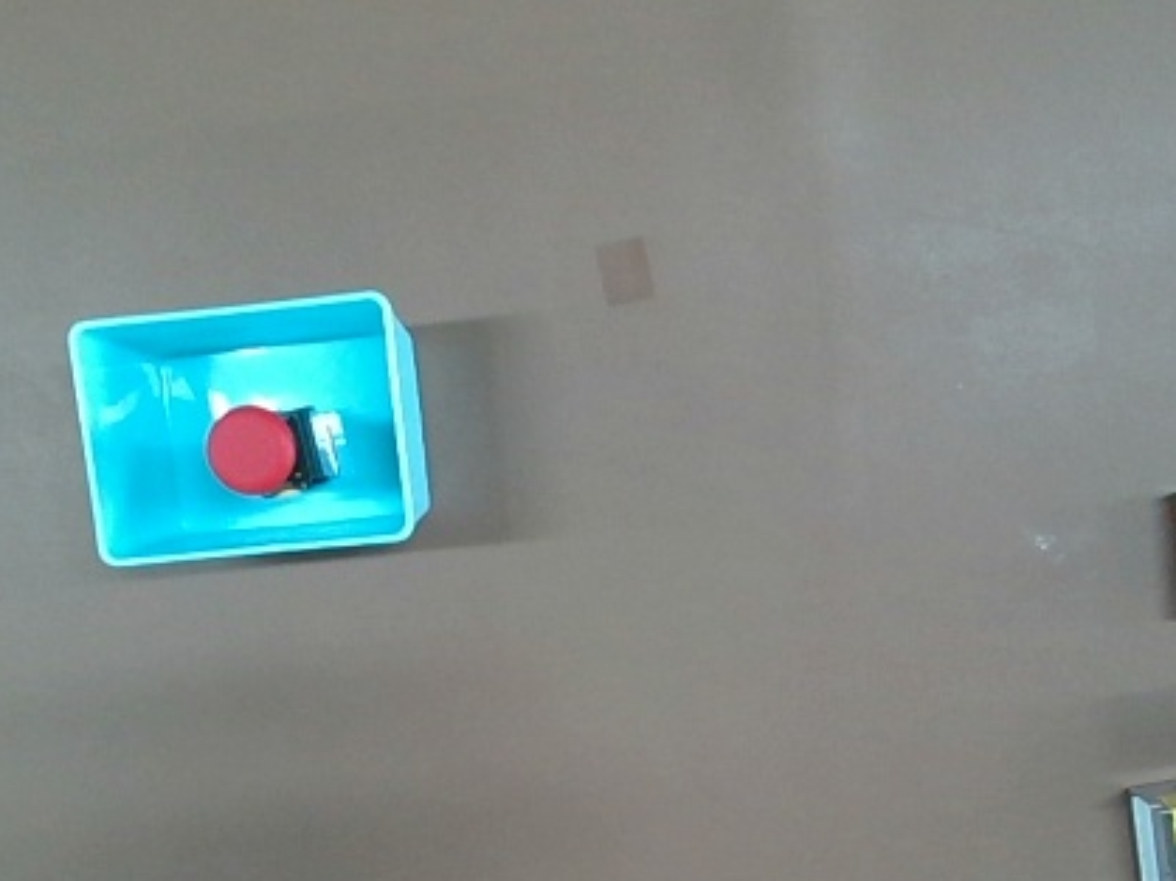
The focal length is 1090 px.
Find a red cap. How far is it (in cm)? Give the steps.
Position in the image: (254, 451)
Edge pixels: (206, 450), (296, 450)
Size in pixels = 296 - 206 = 90 px
Real size ~ 3.8 cm
Distance = focal length * real size / size in pixels = 1090 * 3.8 / 90 = 46.0 cm
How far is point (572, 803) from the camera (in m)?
0.561
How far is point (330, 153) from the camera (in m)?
0.528
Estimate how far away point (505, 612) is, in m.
0.551
